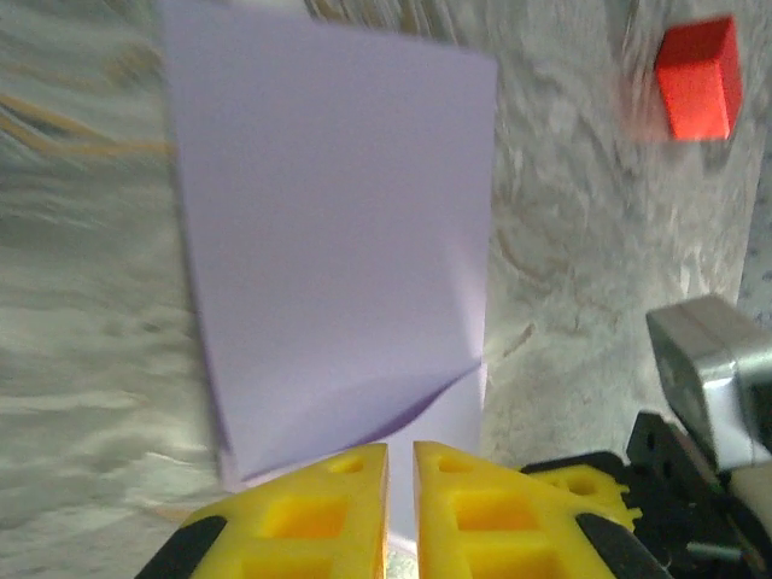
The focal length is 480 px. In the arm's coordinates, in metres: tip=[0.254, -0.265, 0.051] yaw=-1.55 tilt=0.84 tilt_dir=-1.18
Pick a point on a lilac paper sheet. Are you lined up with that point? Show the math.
Lilac paper sheet: at (335, 145)
Where the gripper would land if lowered vertically: (290, 411)
Offset right in the image ≈ 0.014 m
Offset up in the image ≈ 0.066 m
Image right, in the arm's axes = (cos(yaw), sin(yaw)) = (cos(-1.55), sin(-1.55)) = (0.021, -1.000)
Image up, in the arm's axes = (-sin(yaw), cos(yaw)) = (1.000, 0.021)
Move = offset right · image right + offset up · image up = 0.014 · (0.021, -1.000) + 0.066 · (1.000, 0.021) = (0.066, -0.013) m
Target = tip + move = (0.254, -0.265) + (0.066, -0.013) = (0.320, -0.278) m
Length of the move = √(0.066² + (-0.013)²) = 0.067 m
Lined up (within 0.02 m)? 0.067 ≥ 0.02, so no
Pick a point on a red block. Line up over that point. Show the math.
Red block: at (697, 60)
Where the gripper would land if lowered vertically: (290, 411)
Offset right in the image ≈ 0.229 m
Offset up in the image ≈ 0.122 m
Image right, in the arm's axes = (cos(yaw), sin(yaw)) = (cos(-1.55), sin(-1.55)) = (0.021, -1.000)
Image up, in the arm's axes = (-sin(yaw), cos(yaw)) = (1.000, 0.021)
Move = offset right · image right + offset up · image up = 0.229 · (0.021, -1.000) + 0.122 · (1.000, 0.021) = (0.127, -0.226) m
Target = tip + move = (0.254, -0.265) + (0.127, -0.226) = (0.381, -0.491) m
Length of the move = √(0.127² + (-0.226)²) = 0.259 m
Already lined up (within 0.02 m)? 0.259 ≥ 0.02, so no
